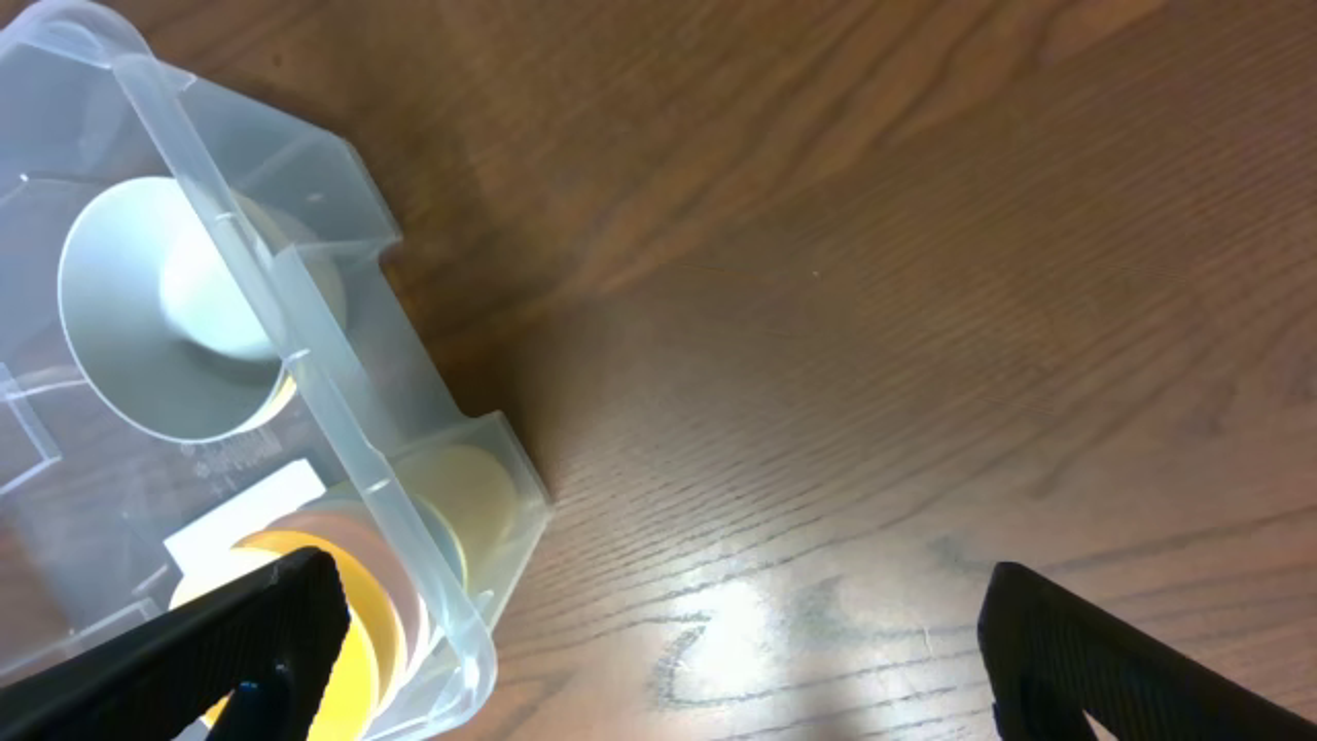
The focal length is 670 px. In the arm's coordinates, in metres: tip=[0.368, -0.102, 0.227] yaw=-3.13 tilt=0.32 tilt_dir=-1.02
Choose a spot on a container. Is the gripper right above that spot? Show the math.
Container: at (108, 134)
Going straight down, the gripper lands at: (735, 364)
Error right in the picture ≈ -0.263 m
Error up in the picture ≈ 0.101 m
Picture right, in the arm's axes = (cos(yaw), sin(yaw)) = (cos(-3.13), sin(-3.13)) = (-1.000, -0.012)
Picture up, in the arm's axes = (-sin(yaw), cos(yaw)) = (0.012, -1.000)
Move = error right × picture right + error up × picture up = -0.263 × (-1.000, -0.012) + 0.101 × (0.012, -1.000) = (0.264, -0.098) m
Goal = tip + move = (0.368, -0.102) + (0.264, -0.098) = (0.632, -0.200) m
Length of the move = √(0.264² + (-0.098)²) = 0.282 m
Lined up (within 0.02 m)? 0.282 ≥ 0.02, so no
